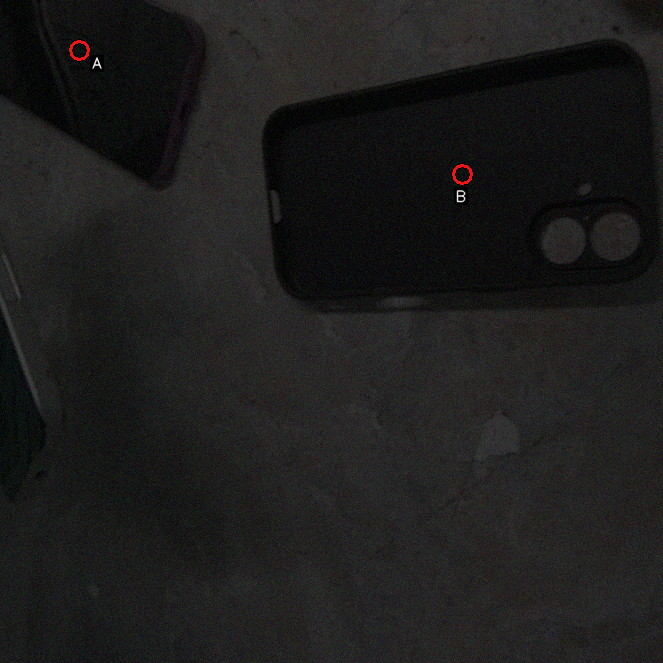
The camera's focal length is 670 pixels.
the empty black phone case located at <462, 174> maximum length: 152 millimeters
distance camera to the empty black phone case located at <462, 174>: 247 millimeters
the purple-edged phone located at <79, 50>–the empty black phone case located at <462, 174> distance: 197 millimeters
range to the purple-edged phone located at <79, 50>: 314 millimeters
